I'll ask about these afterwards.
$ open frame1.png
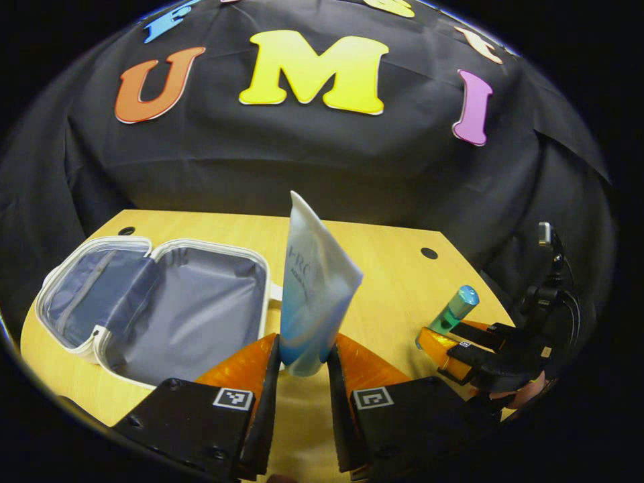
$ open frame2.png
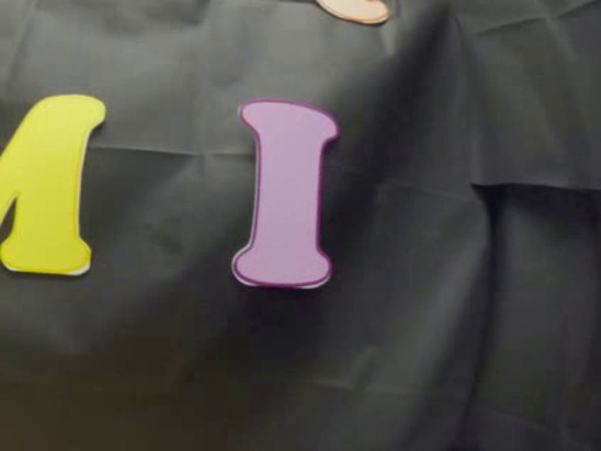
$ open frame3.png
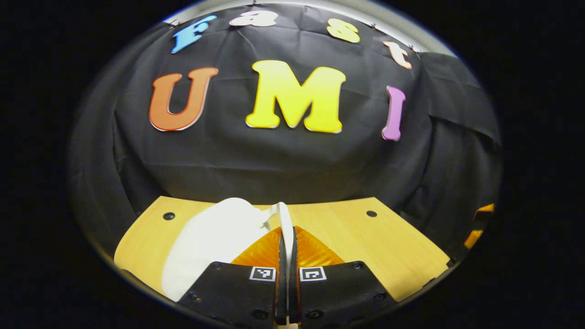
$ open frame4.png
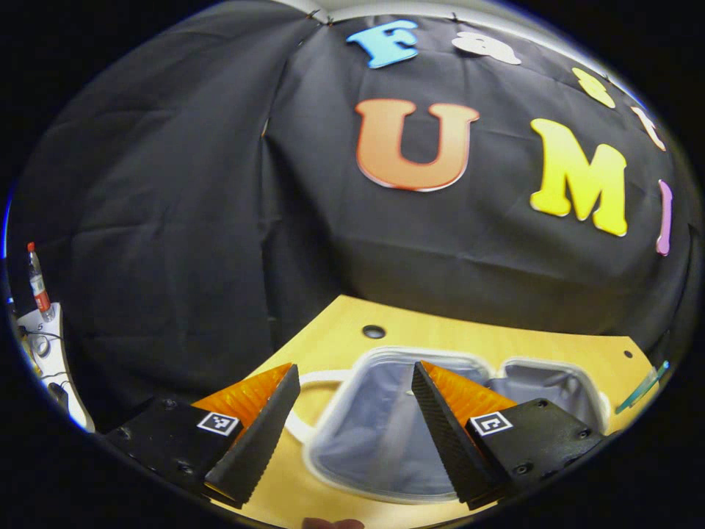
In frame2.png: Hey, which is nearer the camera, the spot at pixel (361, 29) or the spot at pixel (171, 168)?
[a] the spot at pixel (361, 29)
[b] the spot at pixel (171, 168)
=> [b]
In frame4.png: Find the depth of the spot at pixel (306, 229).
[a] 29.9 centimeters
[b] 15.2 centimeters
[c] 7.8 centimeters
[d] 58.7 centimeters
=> [d]
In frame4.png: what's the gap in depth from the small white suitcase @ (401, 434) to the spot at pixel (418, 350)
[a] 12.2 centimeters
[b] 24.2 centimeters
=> [a]
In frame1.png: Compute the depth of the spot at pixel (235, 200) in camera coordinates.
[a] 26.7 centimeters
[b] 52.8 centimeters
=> [b]
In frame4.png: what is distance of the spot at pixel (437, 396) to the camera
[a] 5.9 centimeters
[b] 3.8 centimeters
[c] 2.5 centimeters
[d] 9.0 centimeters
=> [d]
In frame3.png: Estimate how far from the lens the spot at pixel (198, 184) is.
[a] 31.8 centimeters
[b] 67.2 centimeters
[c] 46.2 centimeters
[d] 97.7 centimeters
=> [c]
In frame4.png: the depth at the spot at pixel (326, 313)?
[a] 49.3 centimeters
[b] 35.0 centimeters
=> [a]
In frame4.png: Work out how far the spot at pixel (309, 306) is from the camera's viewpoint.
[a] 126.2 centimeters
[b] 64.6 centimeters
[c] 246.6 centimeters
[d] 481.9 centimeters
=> [b]
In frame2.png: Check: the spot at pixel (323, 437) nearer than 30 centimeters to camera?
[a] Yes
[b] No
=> [b]
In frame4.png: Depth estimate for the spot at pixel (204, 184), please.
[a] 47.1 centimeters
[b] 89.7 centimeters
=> [a]
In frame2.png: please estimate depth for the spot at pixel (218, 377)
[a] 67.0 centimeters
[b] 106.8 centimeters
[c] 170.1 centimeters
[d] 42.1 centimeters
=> [a]
